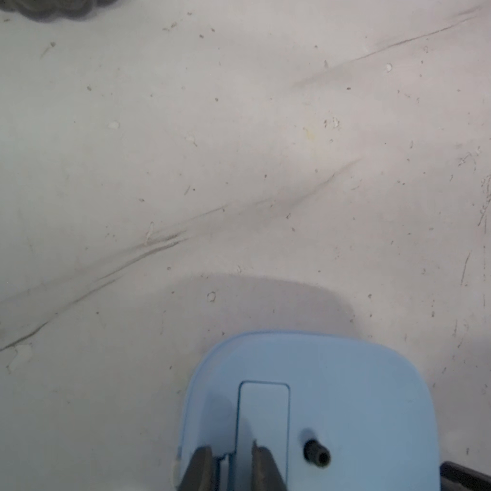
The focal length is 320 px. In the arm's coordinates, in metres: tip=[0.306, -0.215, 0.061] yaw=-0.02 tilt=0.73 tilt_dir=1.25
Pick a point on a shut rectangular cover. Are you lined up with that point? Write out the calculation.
Shut rectangular cover: pixel (263, 414)
Where the gripper would land if it went straight down: (234, 465)
Gap right in the image ≈ 0.009 m
Gap up in the image ≈ 0.013 m
Image right, in the arm's axes = (cos(yaw), sin(yaw)) = (cos(-0.02), sin(-0.02)) = (1.000, -0.020)
Image up, in the arm's axes = (-sin(yaw), cos(yaw)) = (0.020, 1.000)
Move = gap right × image right + gap up × image up = 0.009 × (1.000, -0.020) + 0.013 × (0.020, 1.000) = (0.009, 0.013) m
Goal = tip + move = (0.306, -0.215) + (0.009, 0.013) = (0.315, -0.202) m
Length of the move = √(0.009² + 0.013²) = 0.016 m
Lined up (within 0.02 m)? 0.016 < 0.02, so yes
